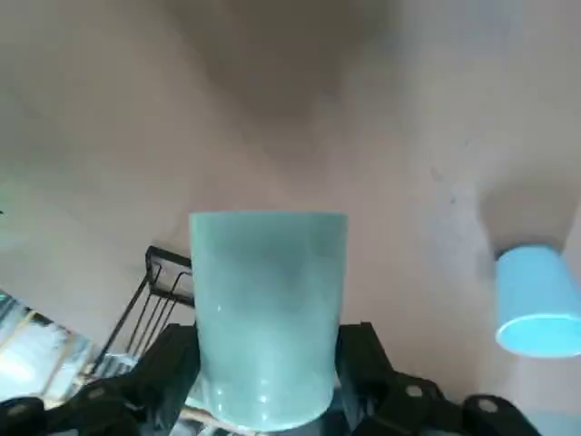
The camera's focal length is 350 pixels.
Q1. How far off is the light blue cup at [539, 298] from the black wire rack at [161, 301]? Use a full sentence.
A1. Measured in 3D, the distance from the black wire rack at [161, 301] to the light blue cup at [539, 298] is 554mm.

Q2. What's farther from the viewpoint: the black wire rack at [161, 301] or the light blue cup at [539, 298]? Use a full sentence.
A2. When the black wire rack at [161, 301] and the light blue cup at [539, 298] are compared by camera distance, the farther is the black wire rack.

